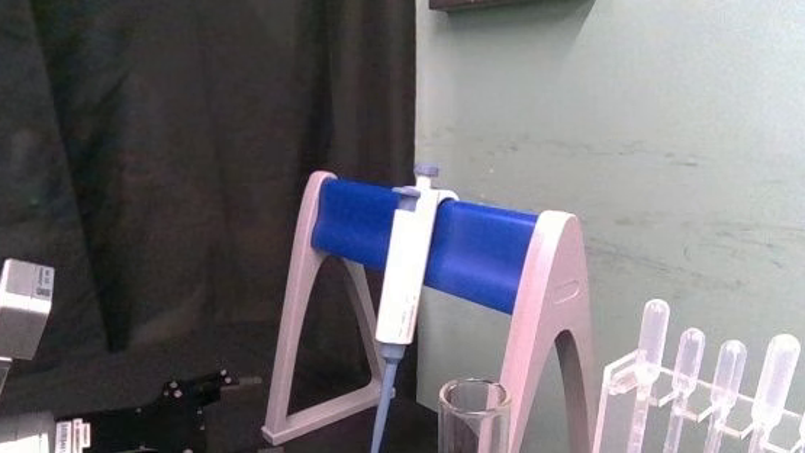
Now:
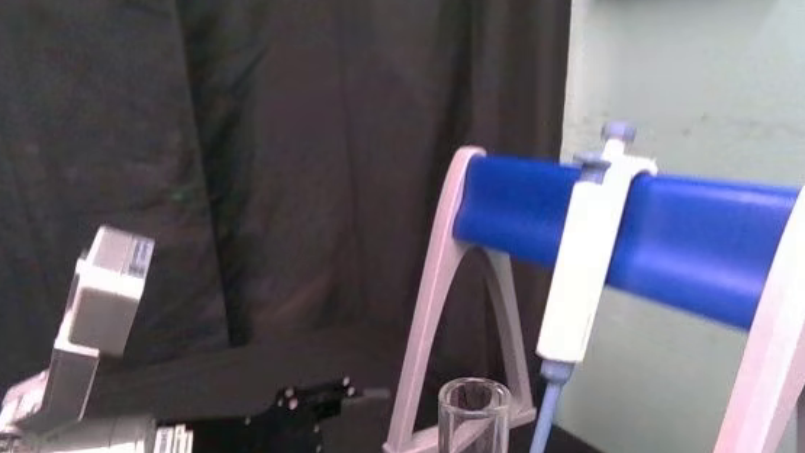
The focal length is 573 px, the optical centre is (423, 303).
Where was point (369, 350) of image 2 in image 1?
[246, 348]
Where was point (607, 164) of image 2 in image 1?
[418, 195]
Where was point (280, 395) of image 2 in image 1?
[166, 387]
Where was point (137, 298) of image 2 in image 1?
[45, 314]
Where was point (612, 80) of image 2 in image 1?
[454, 101]
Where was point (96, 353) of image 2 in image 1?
[9, 361]
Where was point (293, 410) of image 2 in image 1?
[179, 398]
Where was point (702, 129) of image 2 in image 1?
[525, 146]
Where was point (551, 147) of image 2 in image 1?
[406, 157]
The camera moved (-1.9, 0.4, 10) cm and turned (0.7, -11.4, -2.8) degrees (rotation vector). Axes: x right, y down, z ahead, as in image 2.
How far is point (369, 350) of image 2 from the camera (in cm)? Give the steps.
Same point in image 1: (246, 348)
Lens distortion: small
With the camera's turn undone = (246, 348) rotated by (-0.7, 11.4, 2.8) degrees = (363, 347)
Disparity in x = 363 − 369 = -6 px, too small to triangulate
Depth by eye ≈ 75.8 cm
